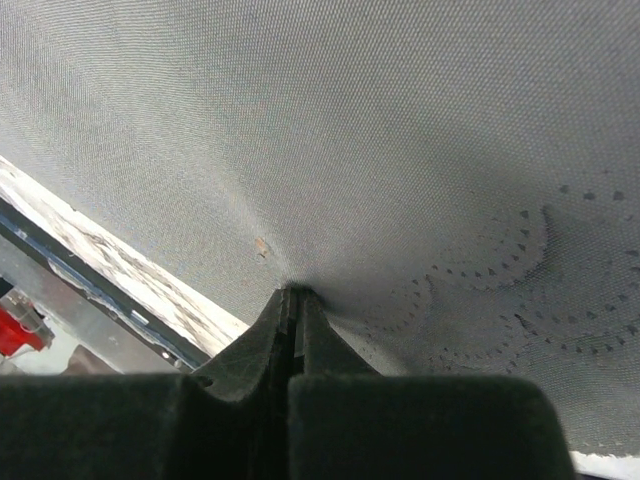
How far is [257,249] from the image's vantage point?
136 mm

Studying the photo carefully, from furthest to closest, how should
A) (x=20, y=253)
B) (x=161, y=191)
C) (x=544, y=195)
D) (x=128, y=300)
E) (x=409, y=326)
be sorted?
1. (x=20, y=253)
2. (x=128, y=300)
3. (x=161, y=191)
4. (x=409, y=326)
5. (x=544, y=195)

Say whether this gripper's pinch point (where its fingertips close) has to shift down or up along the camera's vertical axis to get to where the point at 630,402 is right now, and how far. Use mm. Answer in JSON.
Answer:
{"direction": "down", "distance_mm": 18}

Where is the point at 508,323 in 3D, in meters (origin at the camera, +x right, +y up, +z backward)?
(0.043, -0.019, -0.099)

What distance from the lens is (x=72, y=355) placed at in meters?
1.149

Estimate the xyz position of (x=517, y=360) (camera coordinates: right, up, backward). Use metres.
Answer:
(0.049, -0.030, -0.107)

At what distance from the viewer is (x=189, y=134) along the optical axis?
4.49 inches

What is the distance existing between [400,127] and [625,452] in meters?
0.110

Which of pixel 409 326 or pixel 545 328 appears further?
pixel 409 326

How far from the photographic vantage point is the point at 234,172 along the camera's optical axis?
115 millimetres

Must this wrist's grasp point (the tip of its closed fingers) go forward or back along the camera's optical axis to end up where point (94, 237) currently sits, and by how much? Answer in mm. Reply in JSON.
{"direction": "forward", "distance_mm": 106}

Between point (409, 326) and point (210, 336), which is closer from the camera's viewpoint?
point (409, 326)

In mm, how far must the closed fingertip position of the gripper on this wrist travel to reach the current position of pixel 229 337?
121

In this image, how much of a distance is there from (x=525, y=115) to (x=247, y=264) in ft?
0.334

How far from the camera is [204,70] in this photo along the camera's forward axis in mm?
94

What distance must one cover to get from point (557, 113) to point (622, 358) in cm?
5.8

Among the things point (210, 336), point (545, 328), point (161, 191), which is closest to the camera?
point (545, 328)

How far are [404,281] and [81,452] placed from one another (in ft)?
0.285

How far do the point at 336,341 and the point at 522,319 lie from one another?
4.1cm

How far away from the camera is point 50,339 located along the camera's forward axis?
1055mm

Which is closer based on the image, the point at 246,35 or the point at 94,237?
the point at 246,35

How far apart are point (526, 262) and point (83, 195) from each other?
154mm

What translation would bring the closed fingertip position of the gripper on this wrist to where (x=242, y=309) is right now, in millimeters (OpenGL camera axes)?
(-23, -7, -17)

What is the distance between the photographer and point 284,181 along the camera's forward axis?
4.17 inches

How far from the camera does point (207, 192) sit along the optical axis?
13.0cm

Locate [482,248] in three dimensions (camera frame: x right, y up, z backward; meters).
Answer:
(0.033, -0.002, -0.087)

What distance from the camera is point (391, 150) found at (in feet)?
0.270
